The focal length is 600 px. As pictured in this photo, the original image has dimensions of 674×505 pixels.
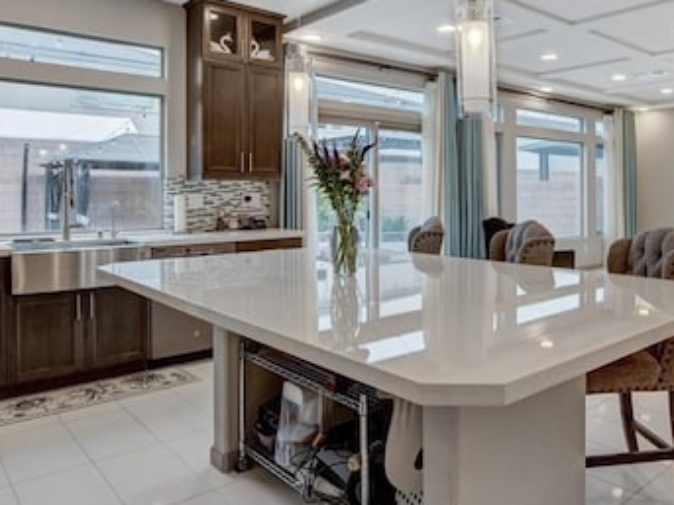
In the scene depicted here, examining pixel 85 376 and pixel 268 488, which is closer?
pixel 268 488

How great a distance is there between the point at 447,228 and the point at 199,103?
331 cm

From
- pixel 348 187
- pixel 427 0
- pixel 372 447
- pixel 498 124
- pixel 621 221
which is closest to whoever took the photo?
pixel 372 447

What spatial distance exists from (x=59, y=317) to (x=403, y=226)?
371 cm

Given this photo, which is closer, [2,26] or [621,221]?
[2,26]

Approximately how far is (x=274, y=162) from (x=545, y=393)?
3736mm

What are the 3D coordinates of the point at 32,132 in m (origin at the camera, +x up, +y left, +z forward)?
(0.86, 2.10, 4.55)

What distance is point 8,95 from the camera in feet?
14.6

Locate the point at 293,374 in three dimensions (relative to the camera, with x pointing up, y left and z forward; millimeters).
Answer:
(-450, 146, 2331)

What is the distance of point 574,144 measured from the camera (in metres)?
9.06

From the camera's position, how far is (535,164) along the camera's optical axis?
847 cm

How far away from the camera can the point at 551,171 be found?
8.75 m

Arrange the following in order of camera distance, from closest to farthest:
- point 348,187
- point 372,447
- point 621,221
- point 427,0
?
point 372,447
point 348,187
point 427,0
point 621,221

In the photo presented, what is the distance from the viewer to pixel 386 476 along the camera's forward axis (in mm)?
2013

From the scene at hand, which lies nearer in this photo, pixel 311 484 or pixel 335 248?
pixel 311 484

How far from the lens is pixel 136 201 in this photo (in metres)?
4.98

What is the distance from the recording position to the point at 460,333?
156cm

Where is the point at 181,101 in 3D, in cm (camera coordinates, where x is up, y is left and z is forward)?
(121, 120, 493)

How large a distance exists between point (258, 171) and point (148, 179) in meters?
0.85

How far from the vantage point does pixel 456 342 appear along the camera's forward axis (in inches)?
57.3

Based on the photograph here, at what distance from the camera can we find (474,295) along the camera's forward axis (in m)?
2.12

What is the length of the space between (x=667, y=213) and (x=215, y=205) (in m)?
7.97

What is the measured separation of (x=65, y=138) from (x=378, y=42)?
2.78 metres
